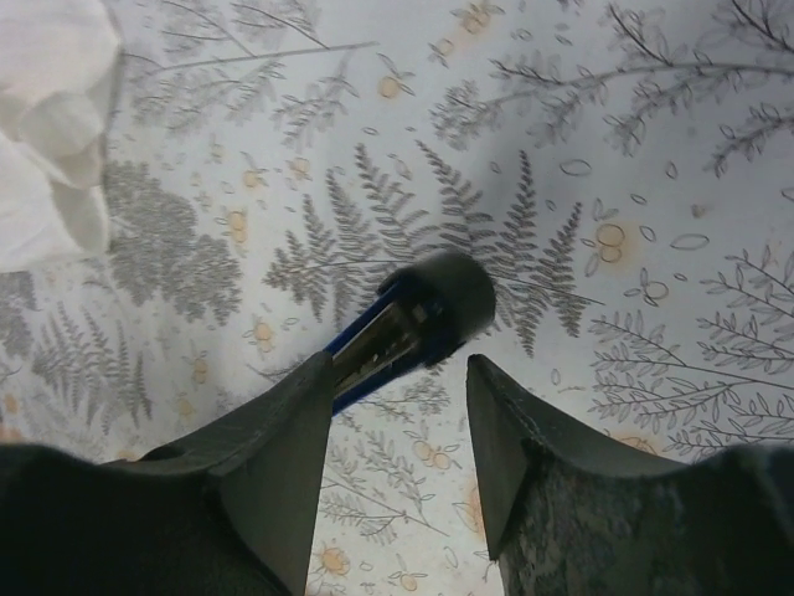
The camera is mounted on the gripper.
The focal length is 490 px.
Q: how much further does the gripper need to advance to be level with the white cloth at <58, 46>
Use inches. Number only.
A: 8.3
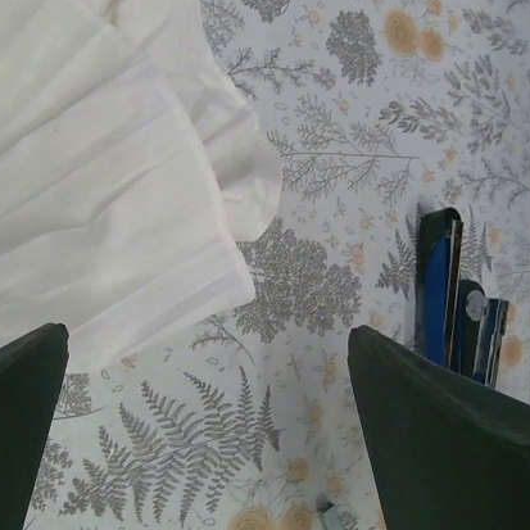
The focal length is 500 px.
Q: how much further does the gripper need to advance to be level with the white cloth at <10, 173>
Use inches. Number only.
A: 4.8
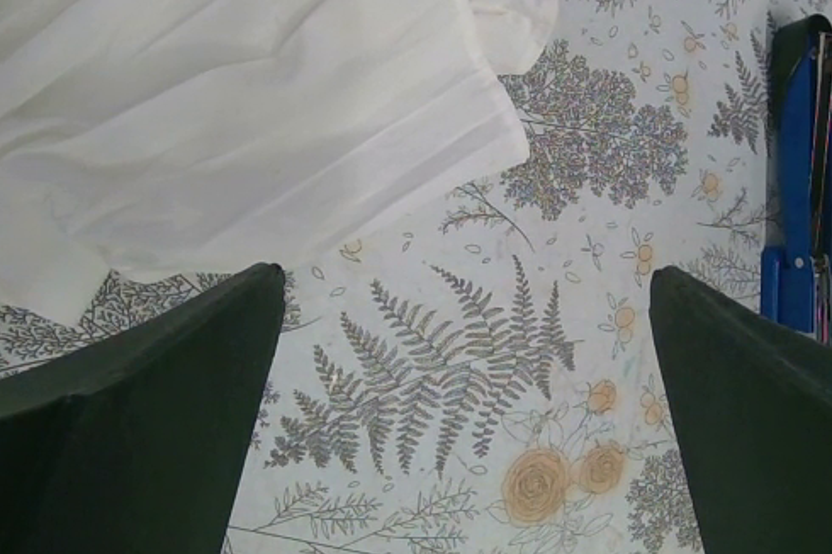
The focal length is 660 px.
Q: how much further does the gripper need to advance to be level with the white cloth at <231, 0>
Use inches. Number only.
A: 4.9
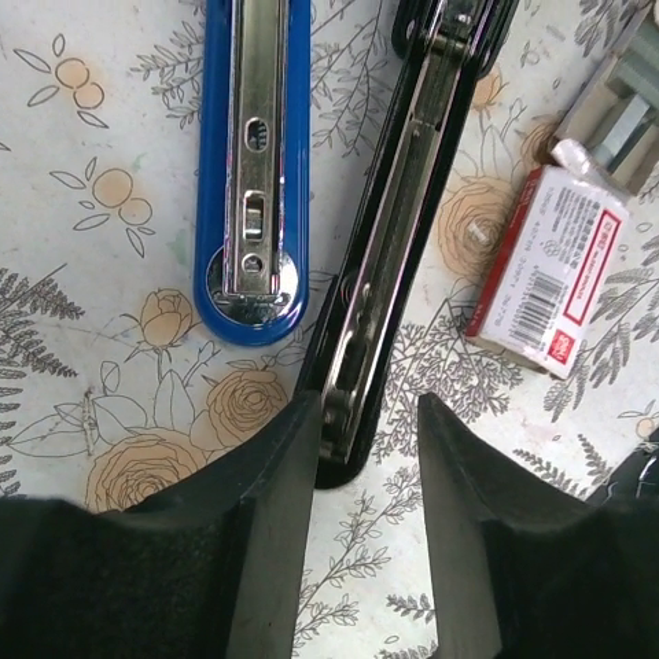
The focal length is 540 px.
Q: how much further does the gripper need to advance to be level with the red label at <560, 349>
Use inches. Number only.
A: 1.3
